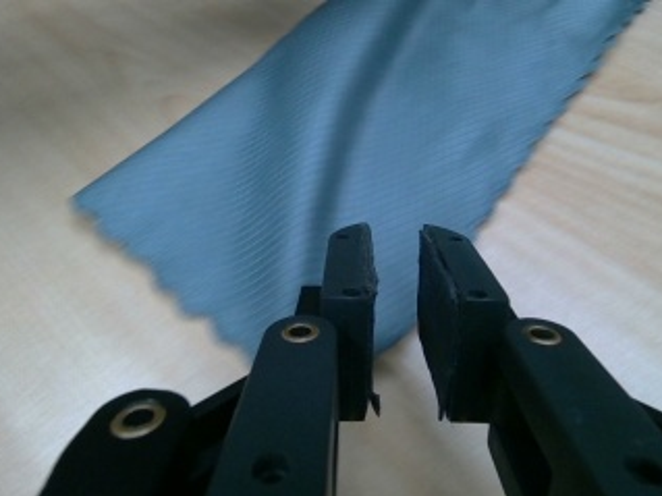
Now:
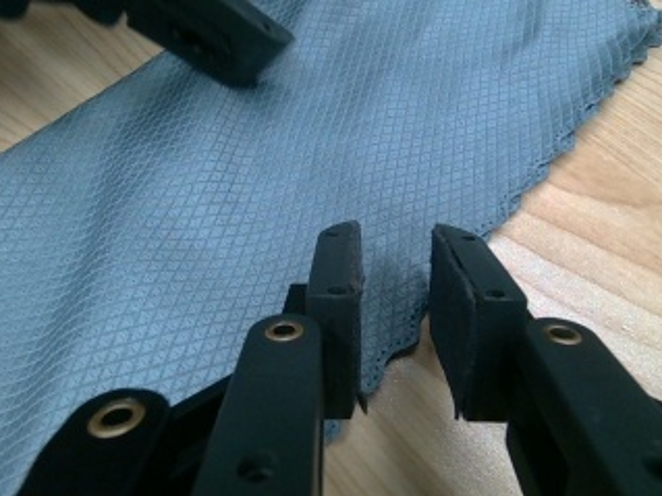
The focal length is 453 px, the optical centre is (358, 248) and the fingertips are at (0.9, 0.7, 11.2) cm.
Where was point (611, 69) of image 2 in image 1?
[620, 14]
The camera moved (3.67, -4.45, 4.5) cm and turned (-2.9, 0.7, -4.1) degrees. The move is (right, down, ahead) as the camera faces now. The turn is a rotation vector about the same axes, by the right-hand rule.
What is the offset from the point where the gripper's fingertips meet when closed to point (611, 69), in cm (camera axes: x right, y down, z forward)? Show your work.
Same point in image 1: (620, 14)
Lens distortion: small
Without the rotation = (620, 14) rotated by (2.9, -0.7, 4.1) degrees = (637, 6)
Disparity in y = 6 − 69 = -63 px
Pixels from centre = 6 − 248 = -242 px
Depth = (focal length × move down − pixels from centre × move ahead) ÷ disparity = (453 × (-4.45) − (-242) × 4.5) ÷ (-63) = (-2015.85 − (-1089)) ÷ (-63) = -926.85 ÷ (-63) = 14.7 cm
Right of the camera = (x − centre x) × depth ÷ focal length = (611 − 358) × 14.7 ÷ 453 = 8.2 cm
Down from the camera = (y − centre y) × depth ÷ focal length = (69 − 248) × 14.7 ÷ 453 = -5.8 cm
From the fingertips = (right, down, depth) − fingertips = (8.2, -5.8, 14.7) − (0.9, 0.7, 11.2) = (7.3, -6.5, 3.5) cm
Between the fingers? no
